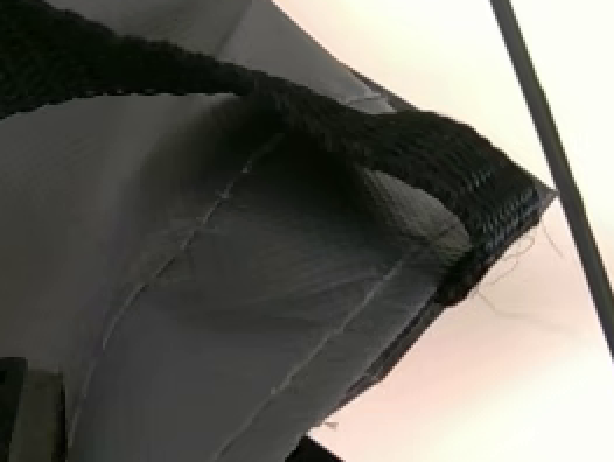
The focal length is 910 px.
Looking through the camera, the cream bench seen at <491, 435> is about 0.48 metres away.
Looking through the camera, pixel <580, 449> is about 0.51 metres away.
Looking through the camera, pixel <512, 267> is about 0.54 metres away.
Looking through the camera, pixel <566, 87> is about 0.61 metres away.
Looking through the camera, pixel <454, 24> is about 0.57 metres away.
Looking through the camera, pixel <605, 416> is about 0.53 metres away.
